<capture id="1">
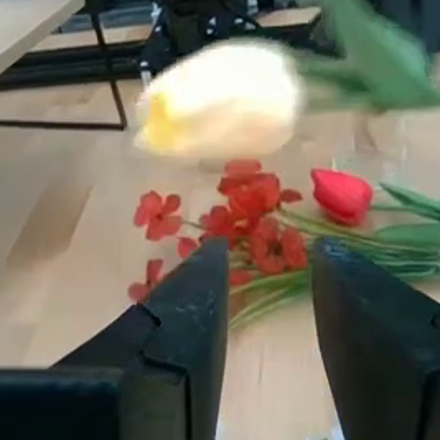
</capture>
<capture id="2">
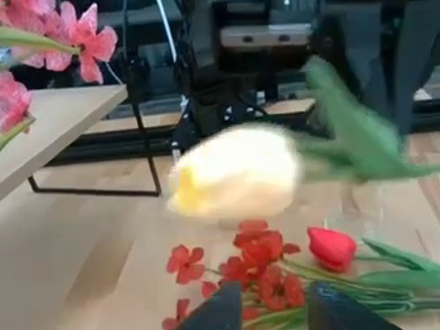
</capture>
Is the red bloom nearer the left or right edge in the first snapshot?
right

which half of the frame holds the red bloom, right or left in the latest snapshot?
right

